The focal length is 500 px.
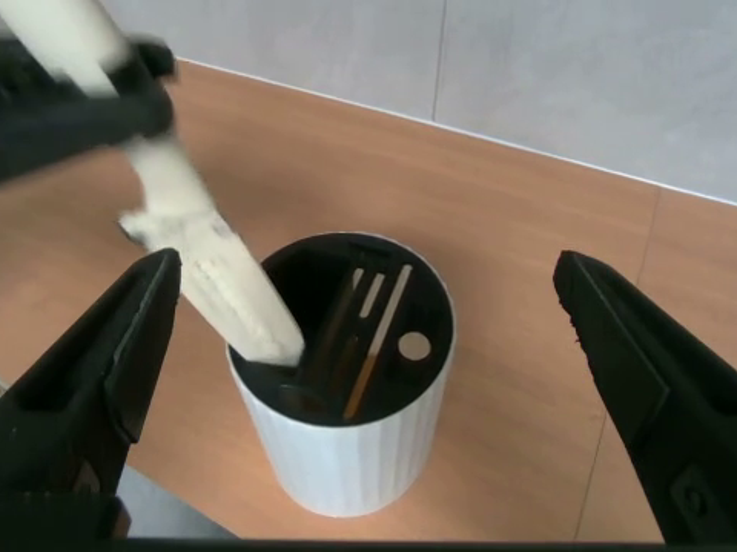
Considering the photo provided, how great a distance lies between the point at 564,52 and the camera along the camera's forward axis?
1.909 feet

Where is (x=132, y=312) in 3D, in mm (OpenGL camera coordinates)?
(-49, -8, -101)

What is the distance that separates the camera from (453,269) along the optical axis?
0.614 m

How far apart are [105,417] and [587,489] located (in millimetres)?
465

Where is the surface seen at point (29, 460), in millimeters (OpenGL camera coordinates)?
(-51, -28, -71)

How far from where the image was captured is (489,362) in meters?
0.534

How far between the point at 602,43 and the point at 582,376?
1.180ft

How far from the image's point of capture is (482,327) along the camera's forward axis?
0.562m

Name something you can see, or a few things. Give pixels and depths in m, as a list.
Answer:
- holder (344, 445): 0.321 m
- utensil (214, 262): 0.257 m

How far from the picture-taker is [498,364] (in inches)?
20.97

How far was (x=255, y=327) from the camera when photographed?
0.292m

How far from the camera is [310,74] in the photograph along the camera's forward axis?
77.2 centimetres

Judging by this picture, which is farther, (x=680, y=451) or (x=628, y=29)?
(x=628, y=29)

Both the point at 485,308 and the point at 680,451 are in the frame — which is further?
the point at 485,308

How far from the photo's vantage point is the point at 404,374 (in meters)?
0.320

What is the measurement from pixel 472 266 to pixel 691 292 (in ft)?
0.796

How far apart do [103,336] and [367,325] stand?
0.794 ft

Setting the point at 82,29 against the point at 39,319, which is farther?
the point at 39,319
